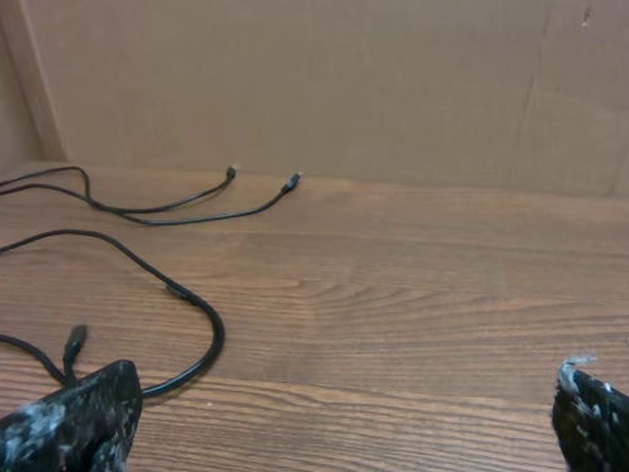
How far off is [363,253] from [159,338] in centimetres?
21.2

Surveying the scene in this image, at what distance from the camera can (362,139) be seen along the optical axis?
59.2 cm

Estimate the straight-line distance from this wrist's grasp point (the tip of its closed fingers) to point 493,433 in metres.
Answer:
0.219

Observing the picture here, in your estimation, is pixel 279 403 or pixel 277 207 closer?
pixel 279 403

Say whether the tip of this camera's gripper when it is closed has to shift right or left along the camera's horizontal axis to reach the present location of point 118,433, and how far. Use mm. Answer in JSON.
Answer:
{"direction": "left", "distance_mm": 48}

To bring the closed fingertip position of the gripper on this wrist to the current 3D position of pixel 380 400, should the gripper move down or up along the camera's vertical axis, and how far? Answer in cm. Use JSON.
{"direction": "down", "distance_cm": 7.9}

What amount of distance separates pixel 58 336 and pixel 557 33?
2.001 ft

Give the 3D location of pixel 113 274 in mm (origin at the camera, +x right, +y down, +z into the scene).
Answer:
(-193, 37, 431)

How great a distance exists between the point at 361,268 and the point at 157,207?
277mm

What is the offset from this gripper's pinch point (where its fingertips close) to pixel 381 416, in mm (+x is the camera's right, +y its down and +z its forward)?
(37, 85, 183)

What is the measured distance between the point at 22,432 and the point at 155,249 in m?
0.419

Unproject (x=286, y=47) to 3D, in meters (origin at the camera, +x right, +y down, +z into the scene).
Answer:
(-0.035, -0.242, 0.553)

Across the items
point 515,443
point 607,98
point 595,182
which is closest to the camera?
point 515,443

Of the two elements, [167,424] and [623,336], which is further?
[623,336]

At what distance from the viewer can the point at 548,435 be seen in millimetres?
258

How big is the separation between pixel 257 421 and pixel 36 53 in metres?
0.611

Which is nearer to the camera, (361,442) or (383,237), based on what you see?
(361,442)

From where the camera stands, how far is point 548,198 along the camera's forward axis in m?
0.557

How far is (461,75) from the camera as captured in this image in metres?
0.530

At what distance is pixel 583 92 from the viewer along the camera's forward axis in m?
0.512

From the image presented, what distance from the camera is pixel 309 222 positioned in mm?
510

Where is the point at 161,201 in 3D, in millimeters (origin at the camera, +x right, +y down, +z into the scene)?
(-195, -45, 567)

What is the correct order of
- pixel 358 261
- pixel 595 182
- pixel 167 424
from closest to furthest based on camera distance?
pixel 167 424 → pixel 358 261 → pixel 595 182

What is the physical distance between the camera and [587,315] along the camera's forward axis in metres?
0.354

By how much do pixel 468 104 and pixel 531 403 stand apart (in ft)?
1.301

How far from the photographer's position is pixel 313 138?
604 mm

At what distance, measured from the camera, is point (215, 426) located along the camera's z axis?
277 millimetres
